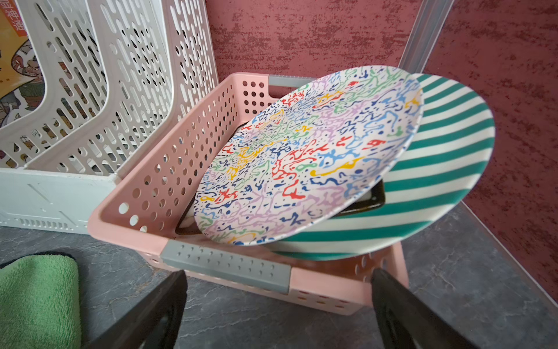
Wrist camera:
Measured at the fingertips, my distance to the green cloth at (x=45, y=311) is 20 centimeters.
In the wrist camera image, pointing straight at the patterned plate at (x=320, y=146) requires the gripper to move up.
Laterally, the patterned plate at (x=320, y=146) lies away from the gripper tips by 4 centimeters to the right.
Depth-wise, along the approach, the patterned plate at (x=320, y=146) lies in front of the fingers by 12 centimeters.
